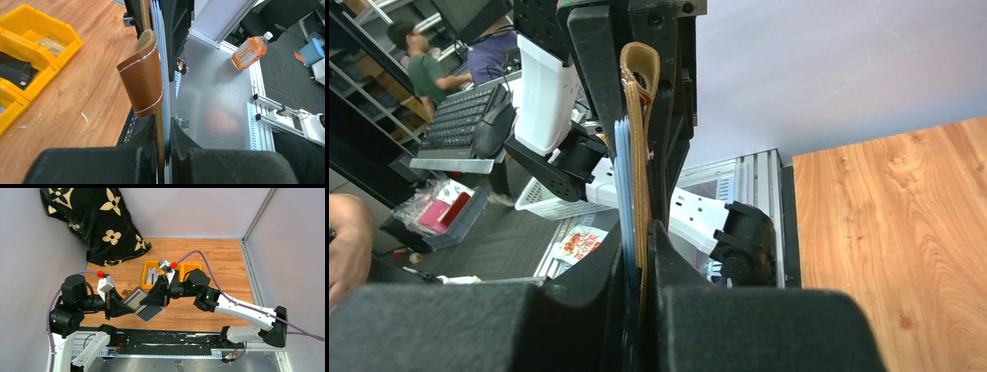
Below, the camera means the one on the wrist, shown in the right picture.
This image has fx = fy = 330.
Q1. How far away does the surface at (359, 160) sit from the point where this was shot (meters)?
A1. Depth: 3.479 m.

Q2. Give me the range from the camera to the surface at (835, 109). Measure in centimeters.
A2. I'd estimate 62.3 cm.

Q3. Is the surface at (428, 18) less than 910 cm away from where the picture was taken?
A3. Yes.

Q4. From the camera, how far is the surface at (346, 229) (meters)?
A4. Somewhere near 0.764 m.

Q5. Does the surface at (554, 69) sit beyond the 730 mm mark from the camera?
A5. No.

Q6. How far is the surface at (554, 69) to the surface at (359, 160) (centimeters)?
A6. ~438.2 cm

